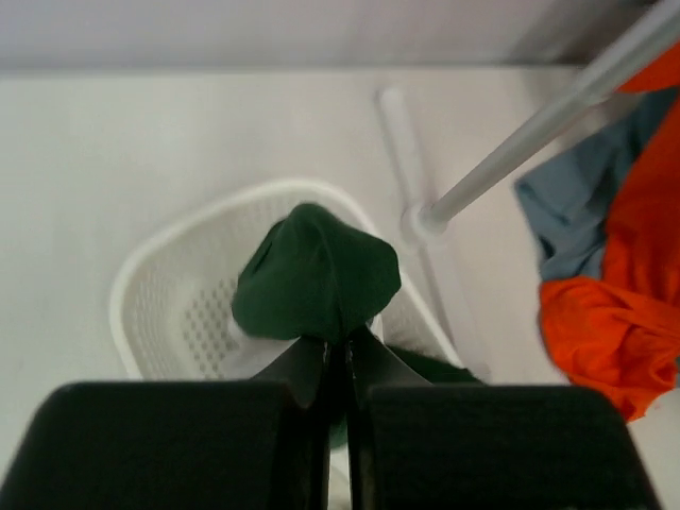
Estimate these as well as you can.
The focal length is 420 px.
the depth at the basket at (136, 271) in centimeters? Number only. 34.6
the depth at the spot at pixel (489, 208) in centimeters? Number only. 51.5
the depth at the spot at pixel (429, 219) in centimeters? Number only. 45.5
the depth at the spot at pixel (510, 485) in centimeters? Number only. 2.9
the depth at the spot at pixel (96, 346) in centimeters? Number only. 39.7
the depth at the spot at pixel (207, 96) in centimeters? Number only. 49.8
